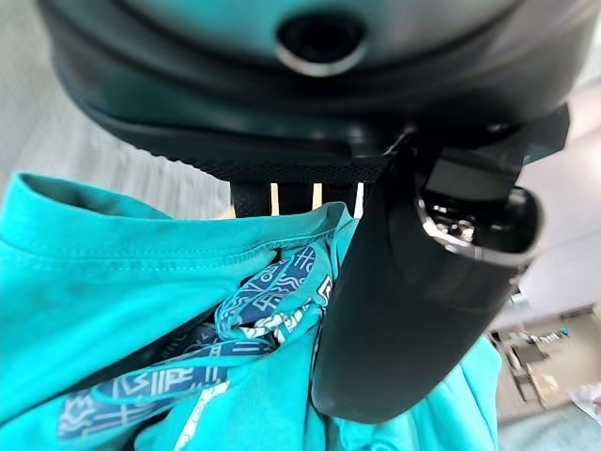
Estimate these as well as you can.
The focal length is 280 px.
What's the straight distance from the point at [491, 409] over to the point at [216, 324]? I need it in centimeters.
roughly 10cm
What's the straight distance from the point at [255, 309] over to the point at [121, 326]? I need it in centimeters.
roughly 4cm
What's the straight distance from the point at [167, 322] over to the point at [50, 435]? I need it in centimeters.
roughly 4cm
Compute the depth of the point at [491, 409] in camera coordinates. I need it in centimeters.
roughly 10cm
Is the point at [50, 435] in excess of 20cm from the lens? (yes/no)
no
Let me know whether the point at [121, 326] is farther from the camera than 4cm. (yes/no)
yes
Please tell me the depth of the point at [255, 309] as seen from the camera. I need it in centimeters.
roughly 9cm
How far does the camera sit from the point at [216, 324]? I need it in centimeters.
roughly 9cm
